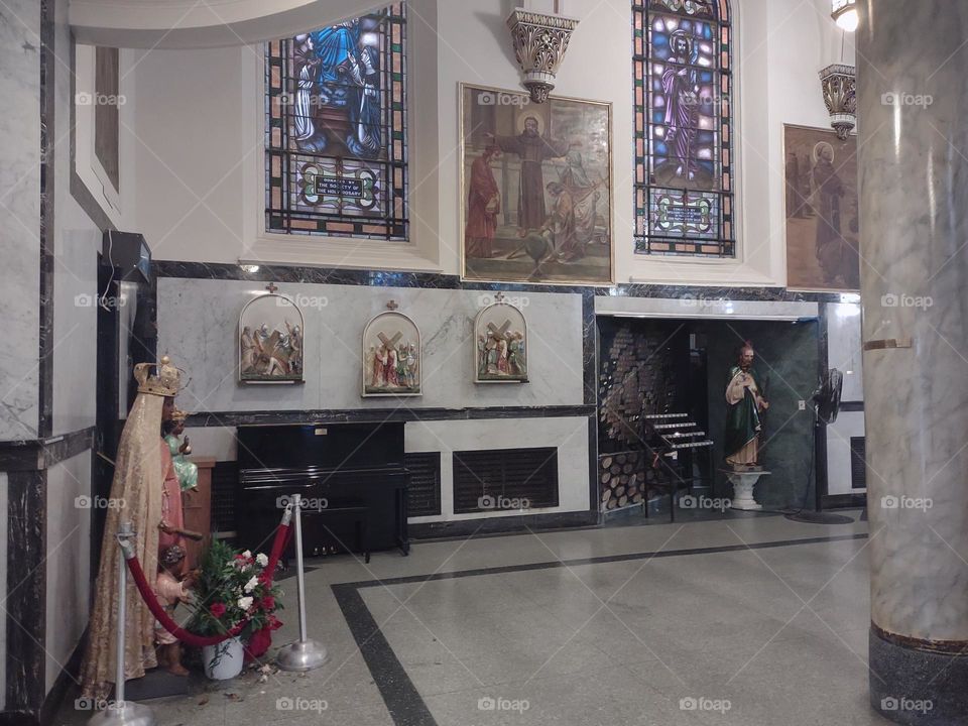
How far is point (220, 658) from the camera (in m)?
4.133
